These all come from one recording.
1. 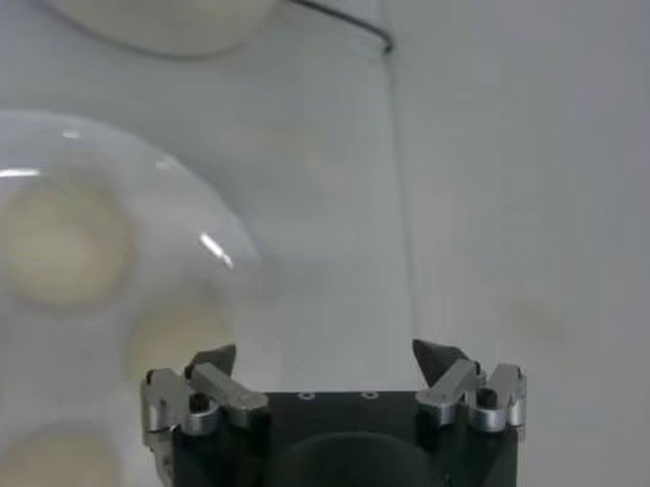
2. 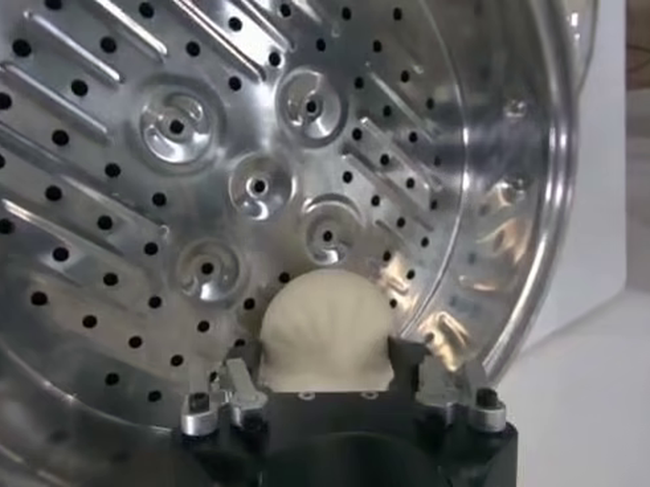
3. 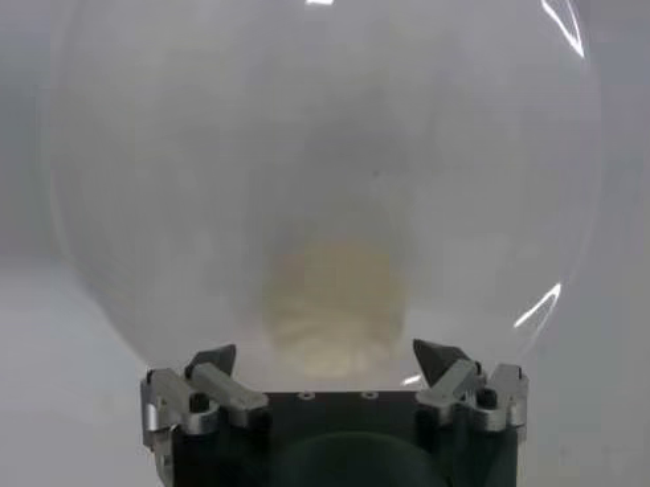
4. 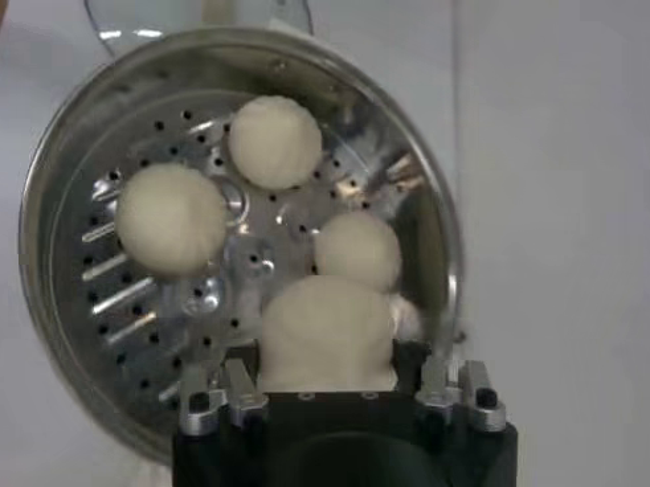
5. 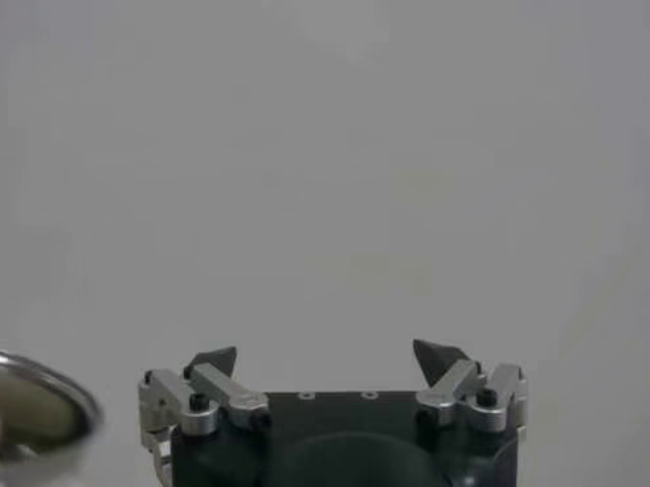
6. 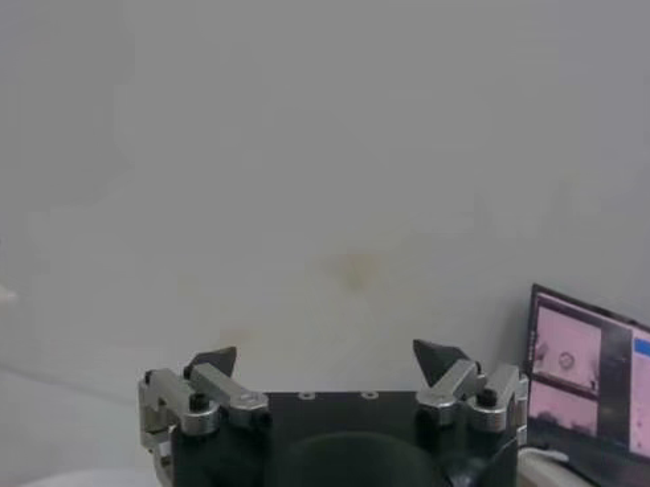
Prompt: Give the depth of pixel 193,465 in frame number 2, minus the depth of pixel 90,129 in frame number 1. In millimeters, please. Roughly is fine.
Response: -169 mm

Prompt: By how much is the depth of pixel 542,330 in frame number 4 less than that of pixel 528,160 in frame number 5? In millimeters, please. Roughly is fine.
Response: 134 mm

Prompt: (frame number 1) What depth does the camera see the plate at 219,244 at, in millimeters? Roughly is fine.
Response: 358 mm

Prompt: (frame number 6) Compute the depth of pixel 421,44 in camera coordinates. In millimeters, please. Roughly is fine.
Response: 788 mm

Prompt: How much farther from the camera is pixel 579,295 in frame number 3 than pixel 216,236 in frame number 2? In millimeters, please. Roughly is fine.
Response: 87 mm

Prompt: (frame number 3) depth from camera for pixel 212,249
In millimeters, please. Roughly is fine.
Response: 236 mm

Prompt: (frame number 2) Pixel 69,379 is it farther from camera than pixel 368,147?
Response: no

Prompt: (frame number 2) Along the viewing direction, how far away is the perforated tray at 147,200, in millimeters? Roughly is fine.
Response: 208 mm

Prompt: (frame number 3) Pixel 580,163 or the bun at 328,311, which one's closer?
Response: the bun at 328,311

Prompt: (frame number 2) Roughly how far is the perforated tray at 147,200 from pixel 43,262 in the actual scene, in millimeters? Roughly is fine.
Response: 54 mm

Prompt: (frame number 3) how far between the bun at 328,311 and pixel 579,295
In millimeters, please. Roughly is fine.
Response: 187 mm

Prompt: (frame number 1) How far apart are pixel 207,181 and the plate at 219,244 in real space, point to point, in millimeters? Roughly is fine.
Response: 58 mm

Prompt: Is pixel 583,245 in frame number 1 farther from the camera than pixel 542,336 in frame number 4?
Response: no

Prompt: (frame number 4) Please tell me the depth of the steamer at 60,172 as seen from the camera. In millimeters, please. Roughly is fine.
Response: 261 mm

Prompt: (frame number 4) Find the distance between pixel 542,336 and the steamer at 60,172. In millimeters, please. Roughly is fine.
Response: 510 mm

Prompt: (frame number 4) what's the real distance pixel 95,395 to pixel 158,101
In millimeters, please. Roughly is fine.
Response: 216 mm

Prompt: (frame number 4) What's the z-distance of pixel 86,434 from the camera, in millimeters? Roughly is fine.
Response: 390 mm

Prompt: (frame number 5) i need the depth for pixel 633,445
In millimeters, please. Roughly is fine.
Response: 577 mm

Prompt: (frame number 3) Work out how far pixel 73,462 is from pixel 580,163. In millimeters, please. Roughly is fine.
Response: 359 mm

